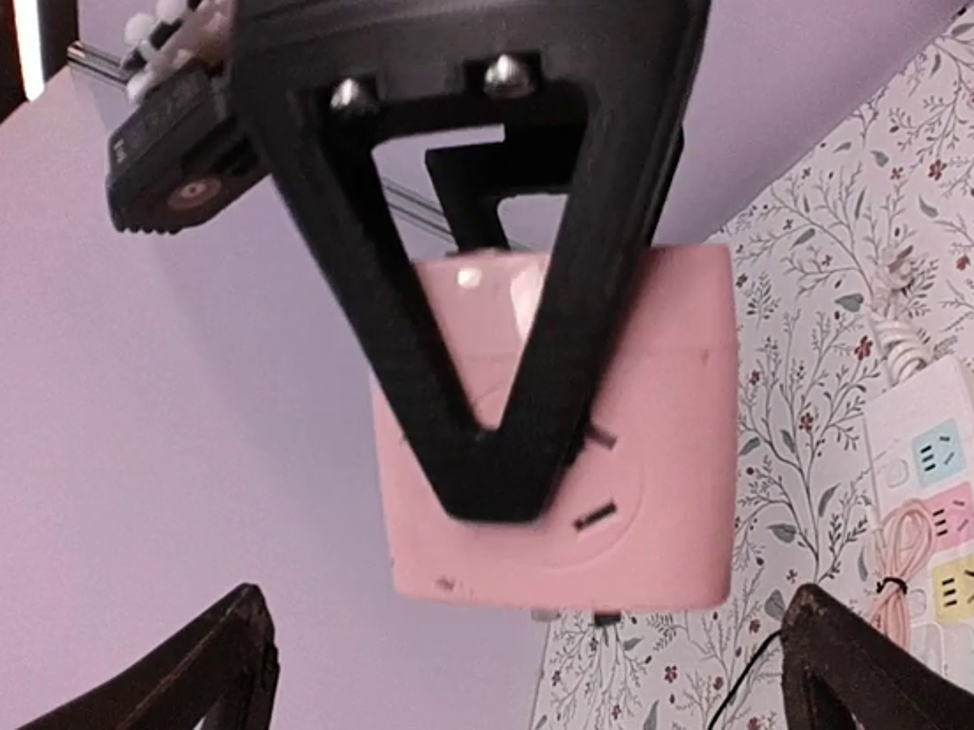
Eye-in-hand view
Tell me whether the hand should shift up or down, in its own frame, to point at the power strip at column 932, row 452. Down.
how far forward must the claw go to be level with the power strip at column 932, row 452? Approximately 17.4 cm.
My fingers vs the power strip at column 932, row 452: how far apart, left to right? Right: 24.1 cm.
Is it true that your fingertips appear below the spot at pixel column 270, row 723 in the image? No.
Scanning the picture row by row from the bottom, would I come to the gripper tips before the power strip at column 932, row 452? Yes.
